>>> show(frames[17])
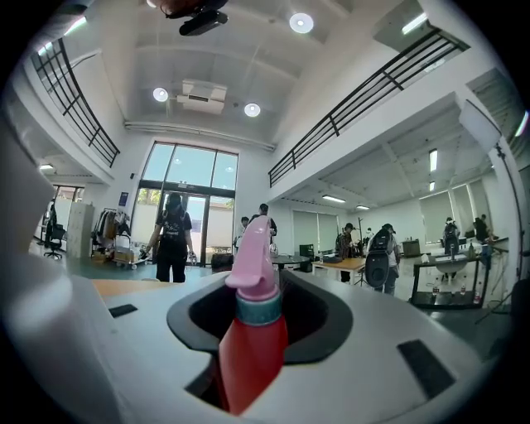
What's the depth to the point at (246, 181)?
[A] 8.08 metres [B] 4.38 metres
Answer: [B]
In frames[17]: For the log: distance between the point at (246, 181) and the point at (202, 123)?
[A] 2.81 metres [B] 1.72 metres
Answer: [A]
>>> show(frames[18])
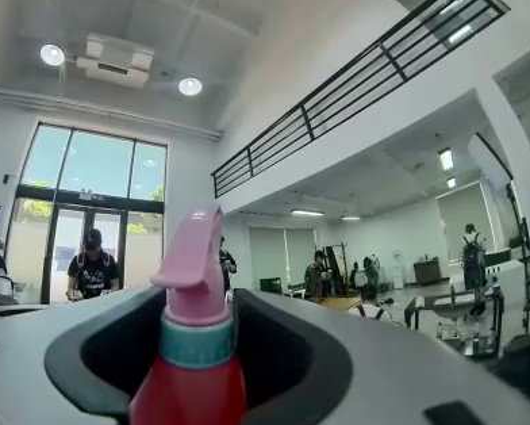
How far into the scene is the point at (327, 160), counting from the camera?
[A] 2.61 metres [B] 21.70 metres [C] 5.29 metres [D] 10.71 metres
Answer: [A]
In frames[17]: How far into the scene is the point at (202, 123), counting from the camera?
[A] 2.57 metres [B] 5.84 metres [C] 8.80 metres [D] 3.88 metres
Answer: [D]
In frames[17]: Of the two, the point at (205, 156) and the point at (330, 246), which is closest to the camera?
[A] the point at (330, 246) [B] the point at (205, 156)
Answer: [B]
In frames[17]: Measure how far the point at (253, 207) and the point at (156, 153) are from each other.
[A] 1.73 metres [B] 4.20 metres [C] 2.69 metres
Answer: [B]
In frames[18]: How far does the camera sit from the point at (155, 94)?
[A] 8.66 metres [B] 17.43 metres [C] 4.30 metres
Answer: [C]
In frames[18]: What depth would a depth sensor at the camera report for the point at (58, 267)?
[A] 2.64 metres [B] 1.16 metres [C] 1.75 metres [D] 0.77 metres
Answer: [A]
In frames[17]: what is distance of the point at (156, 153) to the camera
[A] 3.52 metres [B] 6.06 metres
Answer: [A]
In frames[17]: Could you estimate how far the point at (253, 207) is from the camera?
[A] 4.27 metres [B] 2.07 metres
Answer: [A]
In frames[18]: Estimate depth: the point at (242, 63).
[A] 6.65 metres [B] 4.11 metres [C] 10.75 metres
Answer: [B]
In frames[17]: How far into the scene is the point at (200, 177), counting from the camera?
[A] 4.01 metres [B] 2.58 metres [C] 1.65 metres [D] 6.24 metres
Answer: [A]
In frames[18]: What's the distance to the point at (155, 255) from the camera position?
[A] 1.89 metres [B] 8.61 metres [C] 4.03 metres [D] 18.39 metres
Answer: [C]
